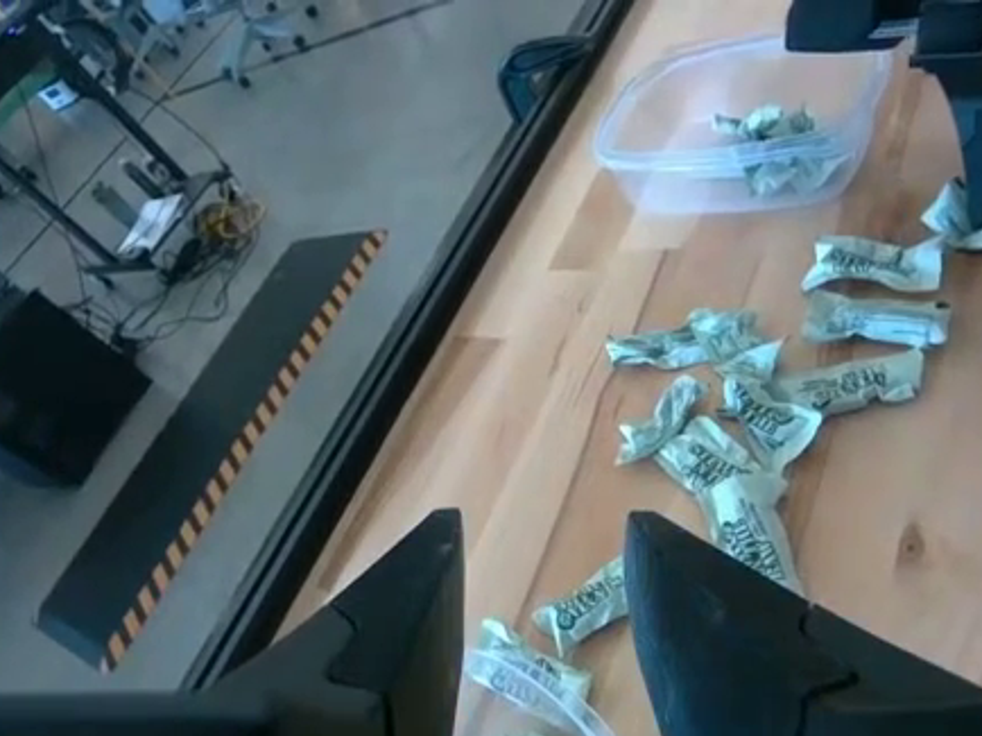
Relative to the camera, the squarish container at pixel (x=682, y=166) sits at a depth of 15 in.
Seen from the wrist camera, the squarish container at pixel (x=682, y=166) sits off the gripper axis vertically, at 2 in up.
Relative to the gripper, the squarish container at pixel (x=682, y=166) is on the right.
